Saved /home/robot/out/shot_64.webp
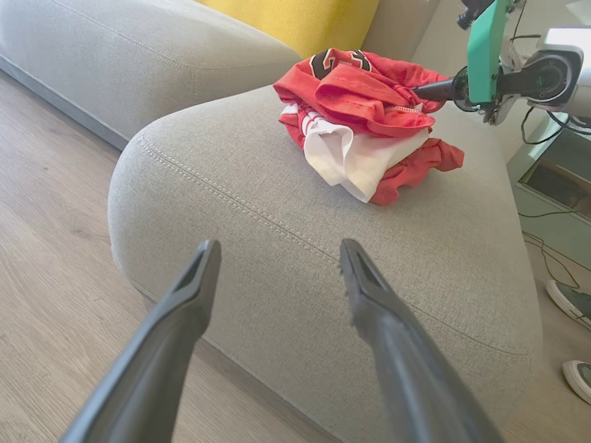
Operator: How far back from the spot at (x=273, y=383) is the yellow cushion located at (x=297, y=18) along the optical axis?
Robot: About 54.7 cm further away.
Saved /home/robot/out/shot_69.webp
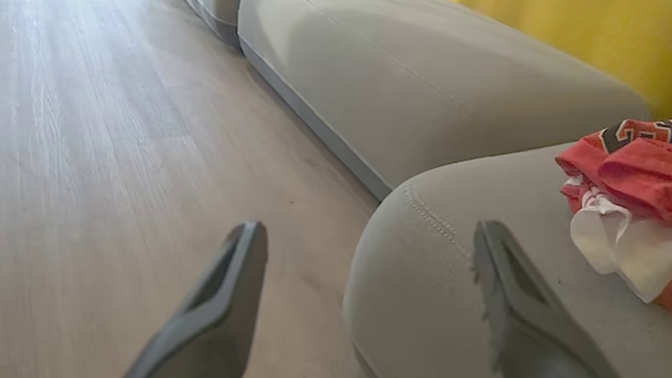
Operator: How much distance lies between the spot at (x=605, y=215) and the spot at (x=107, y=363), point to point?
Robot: They're about 64.8 cm apart.
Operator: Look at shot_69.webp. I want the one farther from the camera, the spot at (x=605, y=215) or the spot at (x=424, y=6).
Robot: The spot at (x=424, y=6).
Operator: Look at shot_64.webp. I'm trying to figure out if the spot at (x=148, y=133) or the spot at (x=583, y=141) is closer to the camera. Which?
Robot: The spot at (x=148, y=133) is in front.
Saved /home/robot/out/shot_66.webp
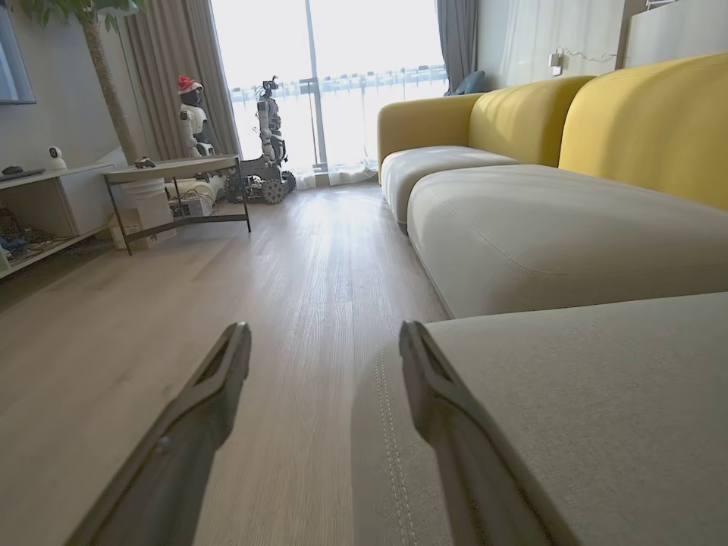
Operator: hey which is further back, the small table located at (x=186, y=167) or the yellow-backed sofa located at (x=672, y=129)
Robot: Farther: the small table
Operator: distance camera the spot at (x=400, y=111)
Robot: Somewhere near 273.3 cm.
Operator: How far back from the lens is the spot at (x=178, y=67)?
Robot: Maybe 315.8 cm.
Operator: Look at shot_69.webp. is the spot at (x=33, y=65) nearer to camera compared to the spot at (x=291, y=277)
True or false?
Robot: False
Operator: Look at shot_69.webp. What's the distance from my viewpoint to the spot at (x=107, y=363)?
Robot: Somewhere near 73.6 cm.
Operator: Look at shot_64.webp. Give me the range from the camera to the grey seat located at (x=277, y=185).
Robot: Roughly 32.9 cm.
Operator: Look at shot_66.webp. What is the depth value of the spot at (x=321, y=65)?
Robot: The spot at (x=321, y=65) sits about 350.4 cm away.
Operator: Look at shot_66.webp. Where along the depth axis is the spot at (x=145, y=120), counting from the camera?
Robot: Looks like 317.0 cm.
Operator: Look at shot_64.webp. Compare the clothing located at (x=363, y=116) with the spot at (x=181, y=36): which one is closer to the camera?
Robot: The clothing located at (x=363, y=116) is closer.
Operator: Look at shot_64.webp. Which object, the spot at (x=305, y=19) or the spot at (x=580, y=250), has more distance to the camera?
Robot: The spot at (x=580, y=250), by depth.
